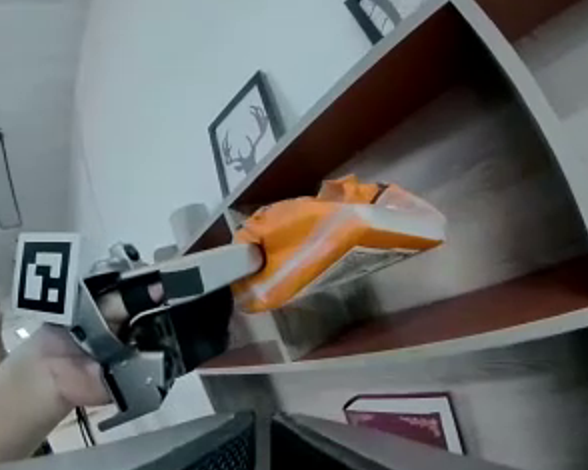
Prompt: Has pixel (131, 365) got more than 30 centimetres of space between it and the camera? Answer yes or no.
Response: no

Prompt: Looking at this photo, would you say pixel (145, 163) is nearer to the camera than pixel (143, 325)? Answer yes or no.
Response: no

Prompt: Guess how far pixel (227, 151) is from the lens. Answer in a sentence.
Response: The z-distance from the camera to pixel (227, 151) is 51 centimetres.

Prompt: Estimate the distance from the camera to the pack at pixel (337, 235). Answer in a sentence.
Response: The camera sees the pack at pixel (337, 235) at a depth of 18 centimetres.

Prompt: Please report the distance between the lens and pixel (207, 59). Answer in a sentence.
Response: Seen from the camera, pixel (207, 59) lies at a depth of 57 centimetres.

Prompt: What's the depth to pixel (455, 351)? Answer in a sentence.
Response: The camera sees pixel (455, 351) at a depth of 20 centimetres.

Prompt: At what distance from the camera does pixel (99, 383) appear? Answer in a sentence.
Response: The picture puts pixel (99, 383) at a depth of 18 centimetres.

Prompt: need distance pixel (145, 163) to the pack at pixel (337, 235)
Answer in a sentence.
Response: Measured in 3D, the distance from pixel (145, 163) to the pack at pixel (337, 235) is 87 centimetres.

